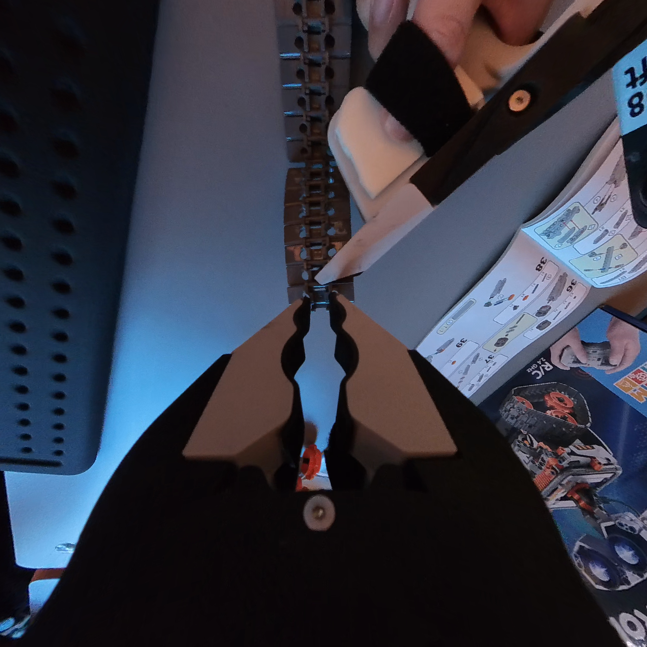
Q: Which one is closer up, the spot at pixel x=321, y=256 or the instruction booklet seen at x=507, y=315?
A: The spot at pixel x=321, y=256.
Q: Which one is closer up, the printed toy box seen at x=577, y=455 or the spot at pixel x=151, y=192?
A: The spot at pixel x=151, y=192.
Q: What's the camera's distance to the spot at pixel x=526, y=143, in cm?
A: 19.1 centimetres.
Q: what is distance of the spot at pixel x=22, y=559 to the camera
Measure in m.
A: 0.401 metres.
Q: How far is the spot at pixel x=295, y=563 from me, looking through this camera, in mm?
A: 44 millimetres.
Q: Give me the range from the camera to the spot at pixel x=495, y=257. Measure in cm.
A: 24.1 centimetres.
